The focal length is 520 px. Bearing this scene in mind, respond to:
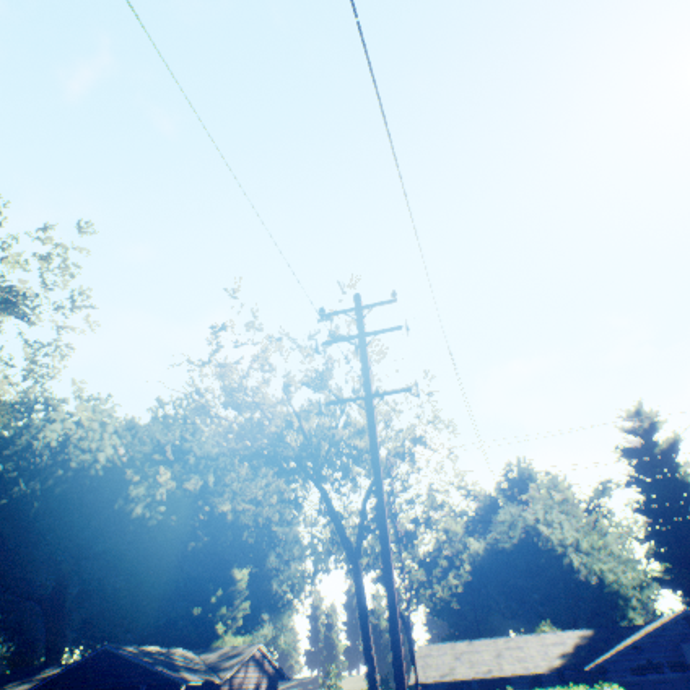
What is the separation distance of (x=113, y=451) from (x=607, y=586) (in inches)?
2155

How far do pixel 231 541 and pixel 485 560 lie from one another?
3119 cm

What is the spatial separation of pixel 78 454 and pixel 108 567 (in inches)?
502

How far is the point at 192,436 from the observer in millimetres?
61855

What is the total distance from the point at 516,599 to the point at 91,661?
45.5 meters

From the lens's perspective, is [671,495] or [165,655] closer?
[165,655]

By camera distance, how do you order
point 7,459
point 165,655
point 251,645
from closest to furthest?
1. point 165,655
2. point 251,645
3. point 7,459

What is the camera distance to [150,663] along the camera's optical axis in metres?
30.6

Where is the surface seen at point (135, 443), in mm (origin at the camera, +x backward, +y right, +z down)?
(-67394, -27170, 12864)

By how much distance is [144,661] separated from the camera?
30.6m

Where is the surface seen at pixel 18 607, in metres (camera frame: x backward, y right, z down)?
(-63.92, -39.96, 32.21)

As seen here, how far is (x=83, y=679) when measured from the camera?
31.5m

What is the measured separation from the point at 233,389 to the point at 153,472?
80.6 ft

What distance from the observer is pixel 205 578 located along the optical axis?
58.2 metres

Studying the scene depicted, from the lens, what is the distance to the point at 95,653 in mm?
31586

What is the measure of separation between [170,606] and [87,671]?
28876 mm

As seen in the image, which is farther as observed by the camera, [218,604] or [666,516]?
[218,604]

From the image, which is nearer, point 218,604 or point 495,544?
point 218,604

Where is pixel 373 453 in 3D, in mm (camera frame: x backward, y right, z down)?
(-11401, 600, 2376)

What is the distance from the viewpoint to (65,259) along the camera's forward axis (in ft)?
76.2

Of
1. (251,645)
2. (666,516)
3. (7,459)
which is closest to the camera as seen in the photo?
(251,645)

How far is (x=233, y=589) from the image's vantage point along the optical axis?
191 feet

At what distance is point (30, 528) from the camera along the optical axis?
52.3 metres
